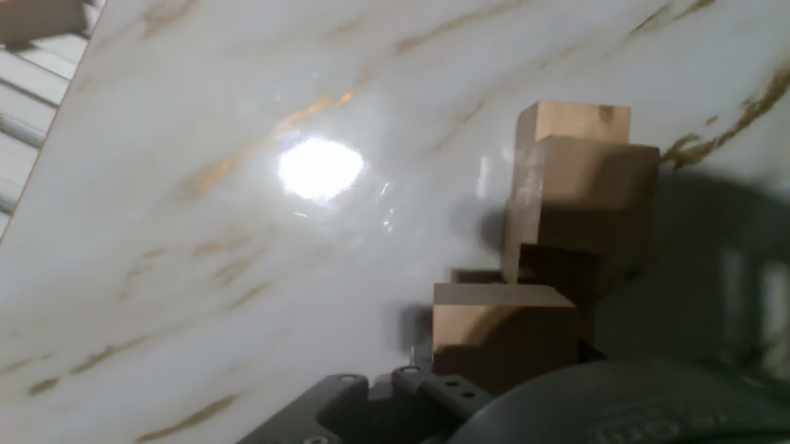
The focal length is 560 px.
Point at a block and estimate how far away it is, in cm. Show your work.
Position in the image: (506, 326)
Opposite edges: (433, 339), (578, 339)
Size in the image = 578 - 433 = 145 px
Real size ~ 4.4 cm
Distance = focal length * real size / size in the image = 560 * 4.4 / 145 = 17.0 cm
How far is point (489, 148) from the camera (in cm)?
34.0
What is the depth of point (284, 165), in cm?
34.0
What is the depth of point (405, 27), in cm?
33.5
